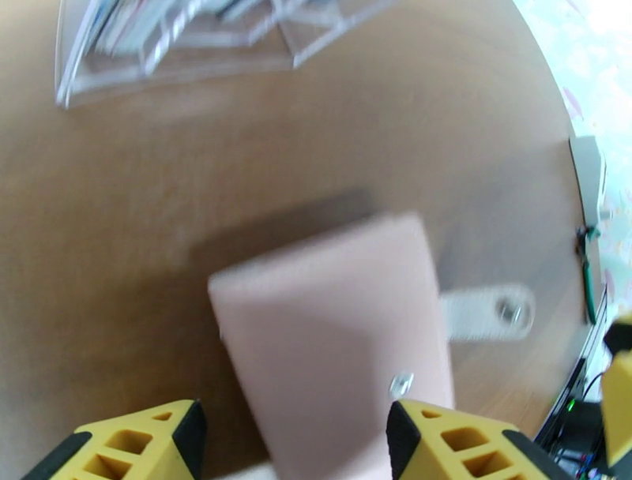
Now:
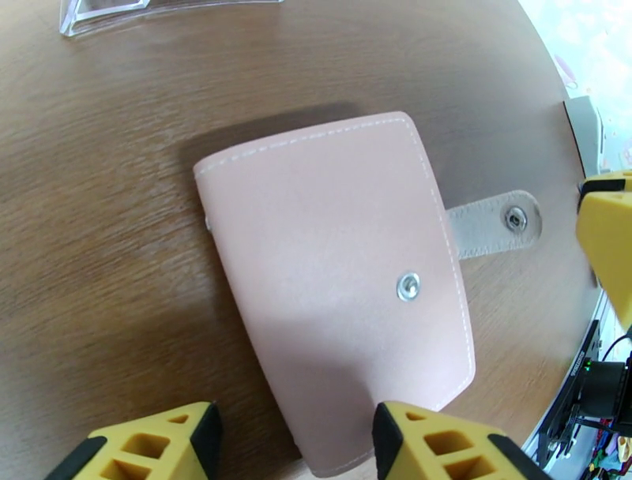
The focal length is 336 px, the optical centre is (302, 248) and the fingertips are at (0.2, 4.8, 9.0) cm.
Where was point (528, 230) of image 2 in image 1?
[519, 323]
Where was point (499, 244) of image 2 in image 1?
[490, 333]
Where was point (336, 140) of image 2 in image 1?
[348, 260]
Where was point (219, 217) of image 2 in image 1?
[232, 336]
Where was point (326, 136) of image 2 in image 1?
[338, 258]
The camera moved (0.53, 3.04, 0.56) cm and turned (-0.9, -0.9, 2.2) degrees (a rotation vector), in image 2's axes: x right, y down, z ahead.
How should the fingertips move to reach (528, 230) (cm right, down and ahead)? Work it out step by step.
Match in image 1: (519, 323)
Lens distortion: too large to triangulate
Depth by eye ≈ 9.2 cm
Right of the camera ≈ 7.6 cm
Down from the camera ≈ -0.6 cm
Offset = (right, down, depth) - fingertips = (7.6, -0.6, 9.2) - (0.2, 4.8, 9.0) = (7.4, -5.4, 0.2) cm
Between the fingers? no
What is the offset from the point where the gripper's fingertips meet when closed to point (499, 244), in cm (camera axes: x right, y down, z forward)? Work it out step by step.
Match in image 1: (490, 333)
Lens distortion: too large to triangulate
Depth by eye ≈ 10.4 cm
Right of the camera ≈ 7.1 cm
Down from the camera ≈ -0.2 cm
Offset = (right, down, depth) - fingertips = (7.1, -0.2, 10.4) - (0.2, 4.8, 9.0) = (6.9, -5.0, 1.4) cm
Between the fingers? no
